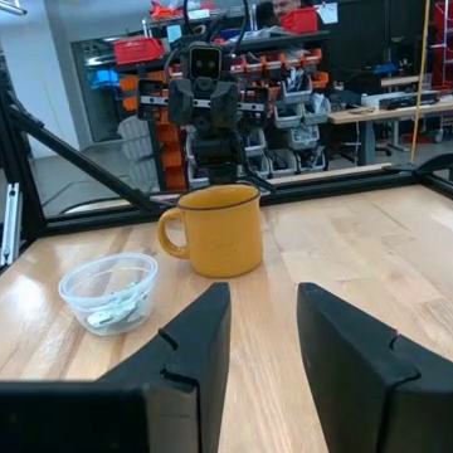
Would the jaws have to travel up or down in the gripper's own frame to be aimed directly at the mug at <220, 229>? Down
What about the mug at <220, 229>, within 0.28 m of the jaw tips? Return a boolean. False
